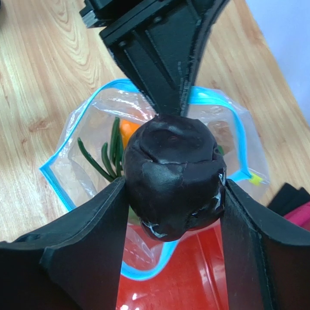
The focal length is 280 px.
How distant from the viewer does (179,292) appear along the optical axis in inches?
15.05

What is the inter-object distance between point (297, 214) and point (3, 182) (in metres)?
0.424

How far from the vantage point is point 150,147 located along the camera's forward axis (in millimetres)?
127

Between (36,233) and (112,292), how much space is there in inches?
1.88

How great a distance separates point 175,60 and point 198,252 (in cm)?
29.6

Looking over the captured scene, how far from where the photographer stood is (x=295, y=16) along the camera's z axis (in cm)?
42.1

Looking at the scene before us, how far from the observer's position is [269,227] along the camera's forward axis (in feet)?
0.269

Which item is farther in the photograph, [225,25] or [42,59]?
[225,25]

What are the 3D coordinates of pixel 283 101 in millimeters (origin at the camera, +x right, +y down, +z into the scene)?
(225, -94, 473)

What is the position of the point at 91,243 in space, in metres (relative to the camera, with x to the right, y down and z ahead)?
(-0.019, 0.027, 0.086)

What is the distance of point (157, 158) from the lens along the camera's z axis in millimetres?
123

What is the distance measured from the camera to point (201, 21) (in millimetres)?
167

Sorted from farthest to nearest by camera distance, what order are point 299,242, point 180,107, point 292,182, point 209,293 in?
point 292,182
point 209,293
point 180,107
point 299,242

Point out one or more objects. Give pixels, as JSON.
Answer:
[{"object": "bag", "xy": [72, 170]}]

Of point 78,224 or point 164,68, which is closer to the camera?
point 78,224

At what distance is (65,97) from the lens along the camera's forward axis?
443mm

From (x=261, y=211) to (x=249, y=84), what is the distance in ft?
1.394

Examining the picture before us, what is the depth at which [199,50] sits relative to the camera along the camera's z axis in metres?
0.182
